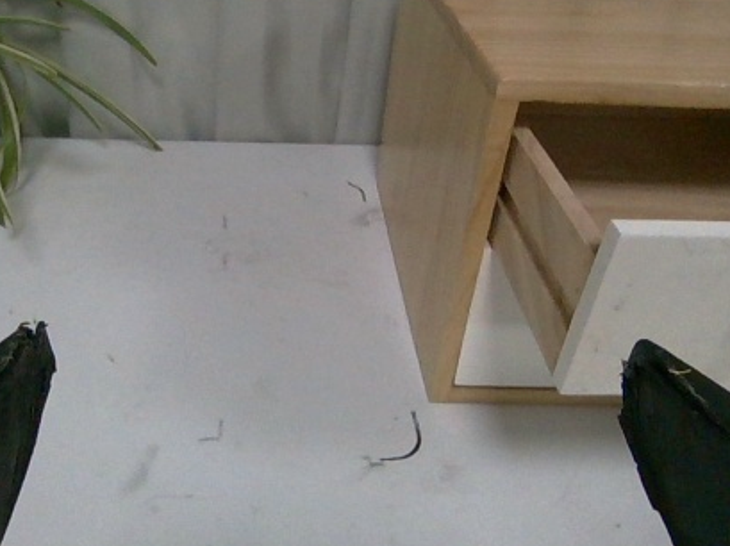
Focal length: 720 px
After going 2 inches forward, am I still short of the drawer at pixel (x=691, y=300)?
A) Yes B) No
A
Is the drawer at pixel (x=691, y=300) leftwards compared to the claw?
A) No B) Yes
A
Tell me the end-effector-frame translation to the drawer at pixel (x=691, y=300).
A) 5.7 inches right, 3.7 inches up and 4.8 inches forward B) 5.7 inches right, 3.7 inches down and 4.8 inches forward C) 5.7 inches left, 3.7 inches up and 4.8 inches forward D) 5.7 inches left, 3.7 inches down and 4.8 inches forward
B
